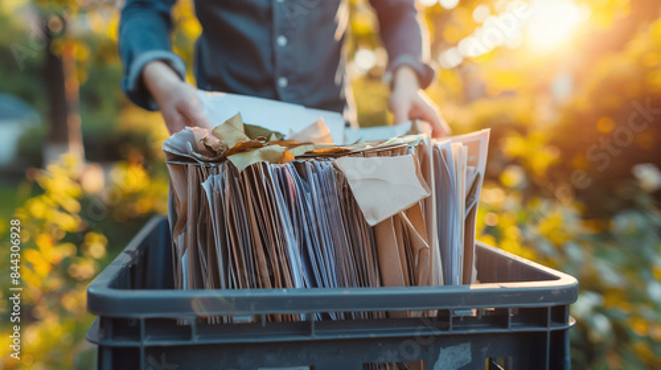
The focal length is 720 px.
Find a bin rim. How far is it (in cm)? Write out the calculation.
Pixel: (321, 296)
Opposite edges: (87, 296), (575, 292)
Size in pixels = √((575 − 87)² + (296 − 292)²) = 488 px
Actual size ≈ 39.7 cm
Distance = focal length × actual size / size in pixels = 720 × 39.7 / 488 = 58.6 cm
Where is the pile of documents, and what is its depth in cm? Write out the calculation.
Pixel: (321, 210)
Opposite edges: (171, 208), (475, 210)
Size in pixels = √((475 − 171)² + (210 − 208)²) = 304 px
Actual size ≈ 27.2 cm
Distance = focal length × actual size / size in pixels = 720 × 27.2 / 304 = 64.4 cm
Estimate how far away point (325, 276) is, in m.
0.653
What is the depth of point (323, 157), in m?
0.657
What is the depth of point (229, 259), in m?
0.626
